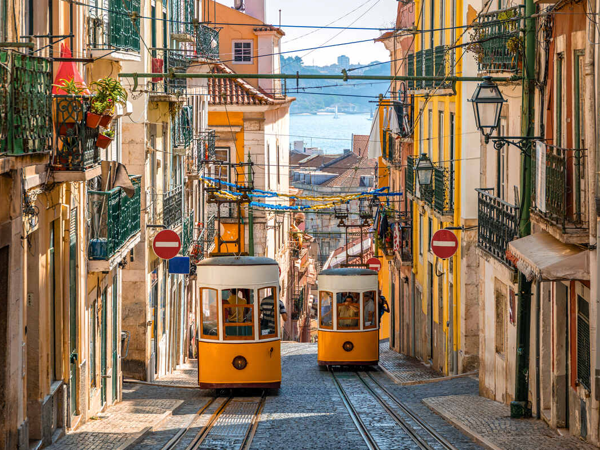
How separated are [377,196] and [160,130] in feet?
35.3

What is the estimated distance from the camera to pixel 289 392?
19.5m

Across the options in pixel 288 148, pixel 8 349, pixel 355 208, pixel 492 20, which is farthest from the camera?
pixel 355 208

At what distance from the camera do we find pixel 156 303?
24.7 meters

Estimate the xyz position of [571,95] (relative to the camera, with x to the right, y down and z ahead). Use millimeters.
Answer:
(3323, -1582, 12336)

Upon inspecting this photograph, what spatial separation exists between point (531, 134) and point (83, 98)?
19.3ft

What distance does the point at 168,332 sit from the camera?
88.3 ft

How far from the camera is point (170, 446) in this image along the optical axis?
41.5 feet

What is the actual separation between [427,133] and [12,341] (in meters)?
19.8

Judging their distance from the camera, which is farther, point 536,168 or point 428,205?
point 428,205

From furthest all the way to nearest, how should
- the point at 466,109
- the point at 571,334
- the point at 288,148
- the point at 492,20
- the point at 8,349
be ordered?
the point at 288,148 > the point at 466,109 > the point at 492,20 > the point at 571,334 > the point at 8,349

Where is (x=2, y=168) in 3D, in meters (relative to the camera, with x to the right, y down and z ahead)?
(-2.36, -0.45, 7.97)

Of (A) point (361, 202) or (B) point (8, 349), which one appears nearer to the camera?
(B) point (8, 349)

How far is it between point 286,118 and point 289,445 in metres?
39.4

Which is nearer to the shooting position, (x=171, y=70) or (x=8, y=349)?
(x=8, y=349)

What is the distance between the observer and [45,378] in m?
12.0

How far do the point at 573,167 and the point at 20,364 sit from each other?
21.4ft

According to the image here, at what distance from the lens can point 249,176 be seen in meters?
29.6

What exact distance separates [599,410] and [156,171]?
49.3ft

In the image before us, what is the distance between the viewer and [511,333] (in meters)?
15.8

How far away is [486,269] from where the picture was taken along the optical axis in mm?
18087

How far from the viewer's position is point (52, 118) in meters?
11.3

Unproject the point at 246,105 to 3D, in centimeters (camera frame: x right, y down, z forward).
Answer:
(-216, -486, 4079)
